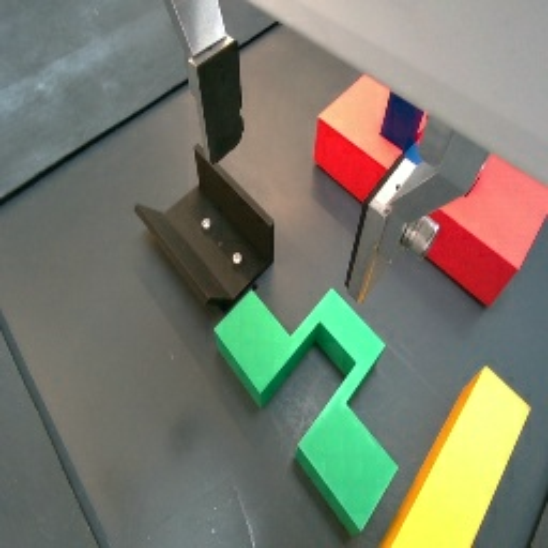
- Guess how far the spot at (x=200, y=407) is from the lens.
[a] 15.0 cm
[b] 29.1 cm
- b
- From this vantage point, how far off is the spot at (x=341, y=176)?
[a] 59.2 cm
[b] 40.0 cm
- b
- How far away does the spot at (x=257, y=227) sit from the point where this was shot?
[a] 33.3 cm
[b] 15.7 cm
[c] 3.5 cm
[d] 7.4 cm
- a
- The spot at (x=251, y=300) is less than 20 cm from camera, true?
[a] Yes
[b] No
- b
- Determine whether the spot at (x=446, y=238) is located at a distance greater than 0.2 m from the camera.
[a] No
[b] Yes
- b
